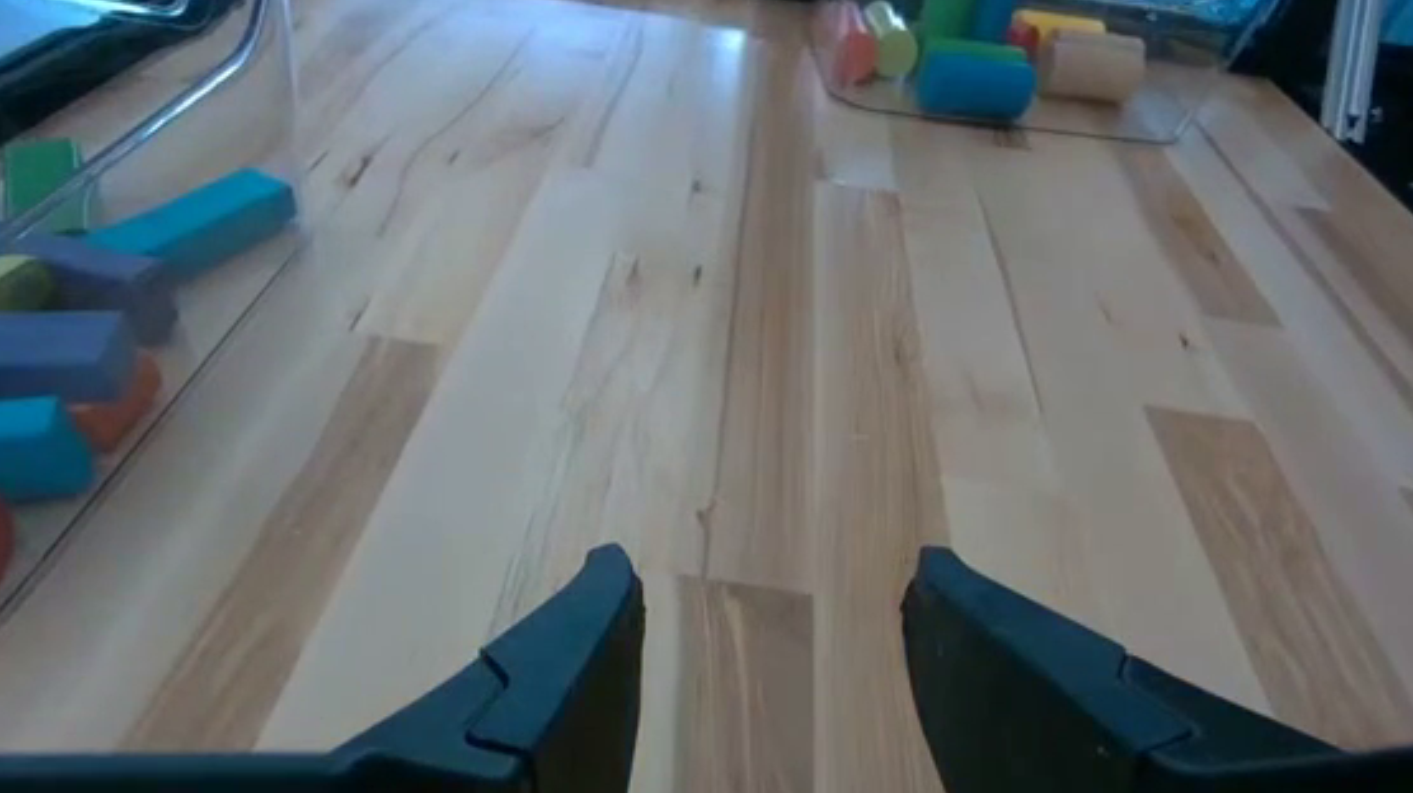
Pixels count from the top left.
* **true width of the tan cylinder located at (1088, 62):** 4 cm.
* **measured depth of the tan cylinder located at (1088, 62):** 51 cm.
